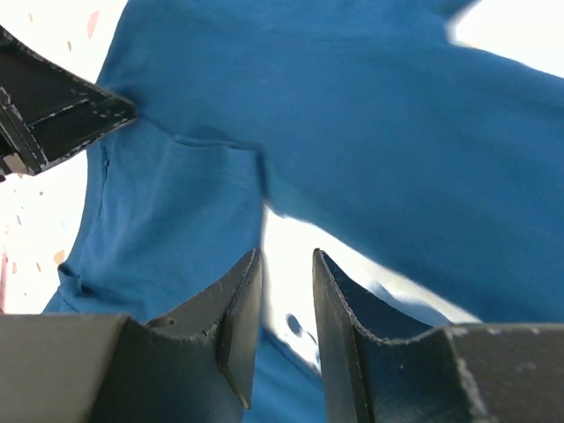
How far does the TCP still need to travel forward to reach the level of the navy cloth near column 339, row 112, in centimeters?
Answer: Moving straight along its axis, the tool tip reaches the level of the navy cloth near column 339, row 112 after 8.0 cm.
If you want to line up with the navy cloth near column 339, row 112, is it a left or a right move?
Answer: With the gripper as reference, the navy cloth near column 339, row 112 sits to the right.
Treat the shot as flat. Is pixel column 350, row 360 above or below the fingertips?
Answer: In the shot, pixel column 350, row 360 is below the fingertips.
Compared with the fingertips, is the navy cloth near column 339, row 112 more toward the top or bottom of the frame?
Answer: The navy cloth near column 339, row 112 is closer to the top edge than the fingertips.
